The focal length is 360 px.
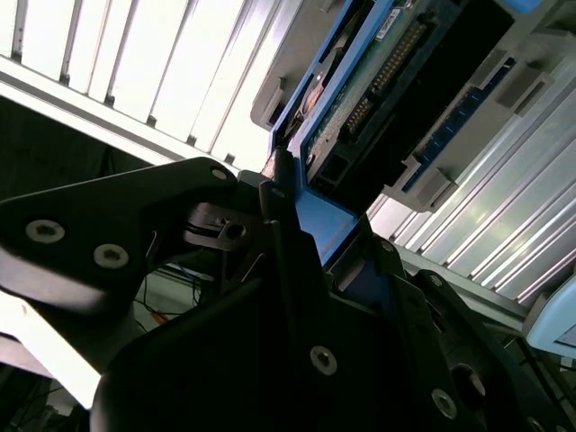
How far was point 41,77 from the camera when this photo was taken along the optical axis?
309mm

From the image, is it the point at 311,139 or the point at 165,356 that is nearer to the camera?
the point at 165,356

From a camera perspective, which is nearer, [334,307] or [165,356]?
[165,356]

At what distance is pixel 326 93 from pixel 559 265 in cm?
41.4

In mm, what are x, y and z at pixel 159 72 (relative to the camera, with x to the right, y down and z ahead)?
(-110, -122, 307)

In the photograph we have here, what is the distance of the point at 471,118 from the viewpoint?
317mm

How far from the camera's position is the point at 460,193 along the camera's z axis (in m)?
0.36

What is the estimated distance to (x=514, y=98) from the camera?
11.47 inches

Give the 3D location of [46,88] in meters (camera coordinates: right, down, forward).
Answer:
(-0.215, -0.111, 0.315)

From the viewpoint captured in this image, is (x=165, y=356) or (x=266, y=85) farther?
(x=266, y=85)

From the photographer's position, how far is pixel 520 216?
14.96 inches

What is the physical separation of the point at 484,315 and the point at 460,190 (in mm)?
198

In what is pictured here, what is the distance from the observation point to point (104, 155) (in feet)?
3.88

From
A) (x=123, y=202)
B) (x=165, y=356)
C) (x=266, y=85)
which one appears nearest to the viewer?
(x=165, y=356)

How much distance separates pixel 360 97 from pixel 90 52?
27.8 centimetres

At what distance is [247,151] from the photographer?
0.34 metres

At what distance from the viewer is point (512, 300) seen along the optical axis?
44.8cm

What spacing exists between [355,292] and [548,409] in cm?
5.7

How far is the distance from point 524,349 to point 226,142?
169.1 centimetres

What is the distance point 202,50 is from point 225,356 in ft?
0.95

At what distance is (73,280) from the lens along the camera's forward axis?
6.4 centimetres

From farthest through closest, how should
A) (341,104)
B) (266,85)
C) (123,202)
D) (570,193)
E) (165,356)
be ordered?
(570,193) > (266,85) > (341,104) > (123,202) > (165,356)

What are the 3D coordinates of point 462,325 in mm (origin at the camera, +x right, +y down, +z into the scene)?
(54, 35, 109)
